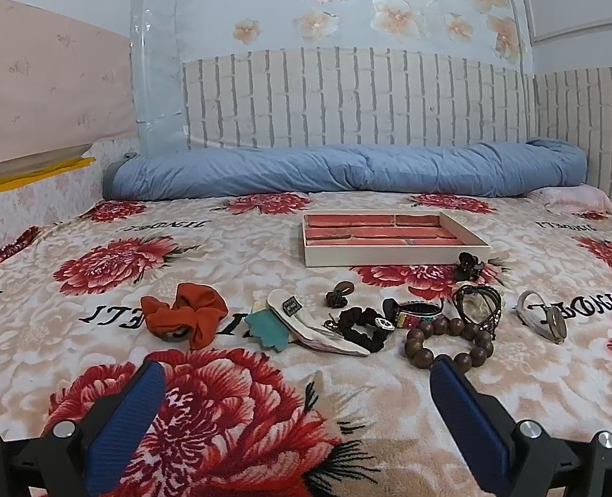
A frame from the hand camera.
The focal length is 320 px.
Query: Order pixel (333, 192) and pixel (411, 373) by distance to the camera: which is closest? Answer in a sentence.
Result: Pixel (411, 373) is nearer.
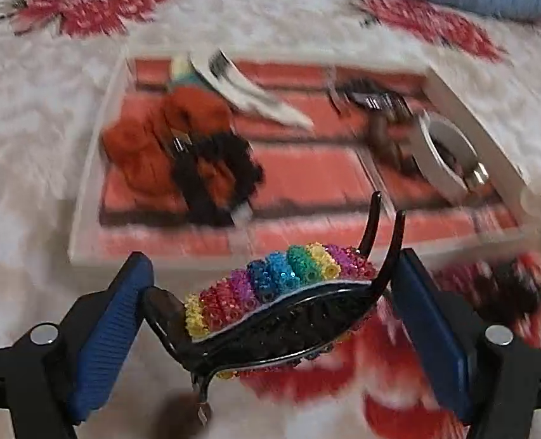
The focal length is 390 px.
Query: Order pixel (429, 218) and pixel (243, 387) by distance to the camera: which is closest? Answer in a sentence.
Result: Pixel (243, 387) is nearer.
